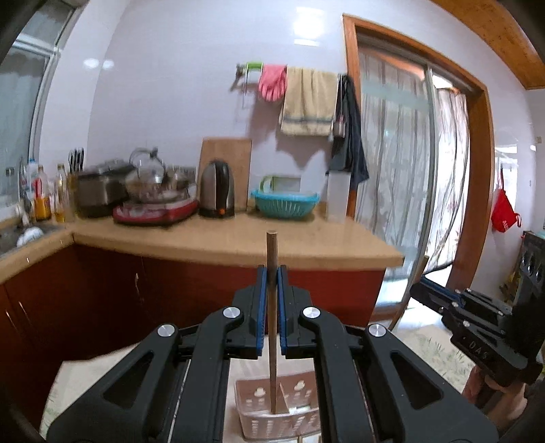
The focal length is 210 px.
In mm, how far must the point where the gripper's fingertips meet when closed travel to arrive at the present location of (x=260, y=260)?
394

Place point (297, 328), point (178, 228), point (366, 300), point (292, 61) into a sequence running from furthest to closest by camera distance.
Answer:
point (292, 61) > point (178, 228) > point (366, 300) > point (297, 328)

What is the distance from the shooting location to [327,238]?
65.5 cm

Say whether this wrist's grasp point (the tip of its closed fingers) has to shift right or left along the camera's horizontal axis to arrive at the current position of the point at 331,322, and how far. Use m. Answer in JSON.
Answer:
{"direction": "right", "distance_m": 0.023}

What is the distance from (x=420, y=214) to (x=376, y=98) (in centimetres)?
89.4

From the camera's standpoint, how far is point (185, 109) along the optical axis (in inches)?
37.67

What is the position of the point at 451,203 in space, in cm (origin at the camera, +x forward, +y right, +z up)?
(126.4, 148.3, 13.4)

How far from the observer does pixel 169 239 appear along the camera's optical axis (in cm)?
56.0

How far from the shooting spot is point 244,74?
0.880 metres

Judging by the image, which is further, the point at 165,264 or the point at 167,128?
the point at 167,128

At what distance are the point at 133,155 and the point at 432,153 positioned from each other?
1992mm

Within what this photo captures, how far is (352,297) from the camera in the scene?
57.3cm

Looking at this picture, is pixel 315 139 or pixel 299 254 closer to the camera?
pixel 299 254

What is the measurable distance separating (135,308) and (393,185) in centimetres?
158.1

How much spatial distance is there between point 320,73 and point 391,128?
0.682m

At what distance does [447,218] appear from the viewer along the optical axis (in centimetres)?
129.0

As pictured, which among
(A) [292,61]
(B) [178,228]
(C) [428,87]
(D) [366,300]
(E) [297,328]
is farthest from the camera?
(C) [428,87]

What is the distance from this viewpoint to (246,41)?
865 millimetres

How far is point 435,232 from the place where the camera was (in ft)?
4.303

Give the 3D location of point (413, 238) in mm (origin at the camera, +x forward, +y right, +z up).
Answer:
(1325, 1064, -138)

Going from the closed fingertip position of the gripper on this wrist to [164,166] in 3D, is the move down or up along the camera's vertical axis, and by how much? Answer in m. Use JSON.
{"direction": "up", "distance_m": 0.214}

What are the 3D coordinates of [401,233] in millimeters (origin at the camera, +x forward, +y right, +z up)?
(1329, 944, -101)

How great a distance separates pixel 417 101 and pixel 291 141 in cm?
113.0

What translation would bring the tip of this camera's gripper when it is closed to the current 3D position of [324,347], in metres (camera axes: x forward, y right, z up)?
(-0.070, 0.018, -0.008)

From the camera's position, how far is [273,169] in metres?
1.040

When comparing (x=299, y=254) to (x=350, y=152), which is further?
(x=350, y=152)

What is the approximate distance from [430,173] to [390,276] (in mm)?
836
